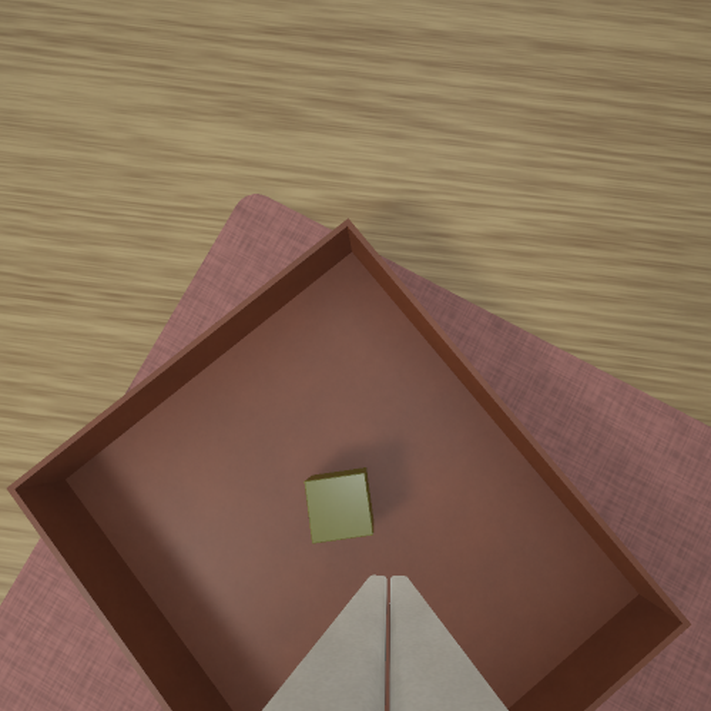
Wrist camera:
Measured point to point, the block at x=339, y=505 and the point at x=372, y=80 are 9.4in apart.
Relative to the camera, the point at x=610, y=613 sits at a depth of 10.2in.
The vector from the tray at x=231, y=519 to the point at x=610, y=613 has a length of 7.8in.
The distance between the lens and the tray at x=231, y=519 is 10.8in.
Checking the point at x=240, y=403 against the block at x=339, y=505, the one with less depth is the block at x=339, y=505.
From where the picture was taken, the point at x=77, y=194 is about 12.1in away.
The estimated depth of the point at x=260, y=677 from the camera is 10.4in.
